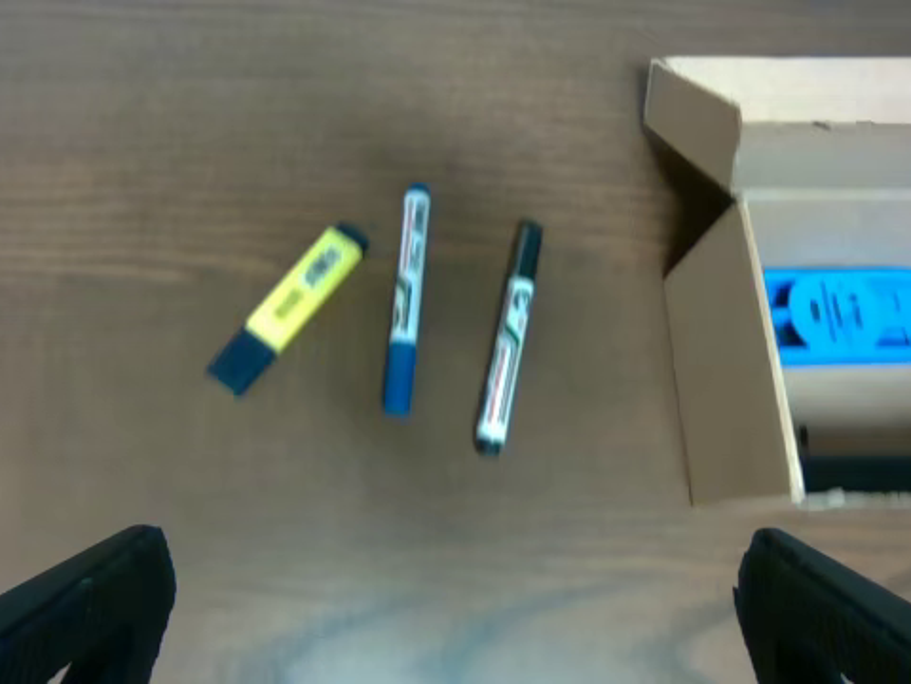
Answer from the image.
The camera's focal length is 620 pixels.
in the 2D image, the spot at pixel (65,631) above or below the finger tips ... below
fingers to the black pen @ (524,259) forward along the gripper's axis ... 11 inches
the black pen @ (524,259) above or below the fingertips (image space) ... above
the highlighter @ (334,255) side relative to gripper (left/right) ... left
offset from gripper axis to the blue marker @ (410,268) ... left 1 inch, down 2 inches
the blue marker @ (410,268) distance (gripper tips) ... 11 inches
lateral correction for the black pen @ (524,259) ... right
